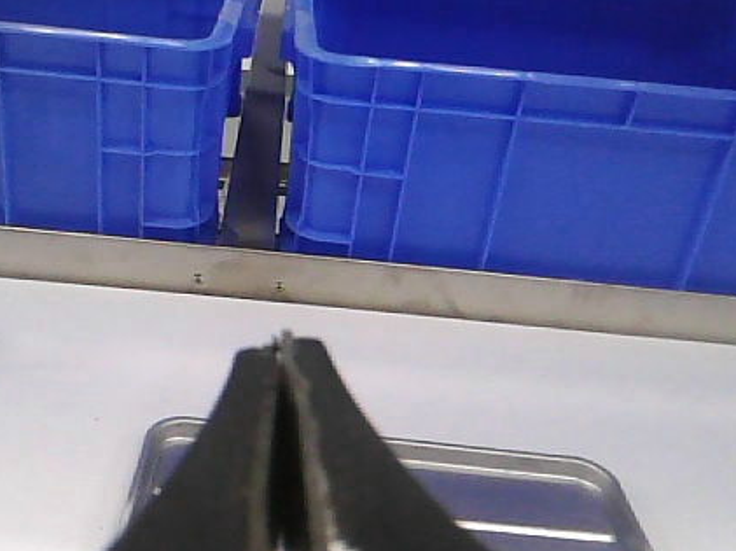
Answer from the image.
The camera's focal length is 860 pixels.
For a straight-on approach to the tray located at (553, 515), shift the end effector thirteen centimetres right and twenty-two centimetres down.
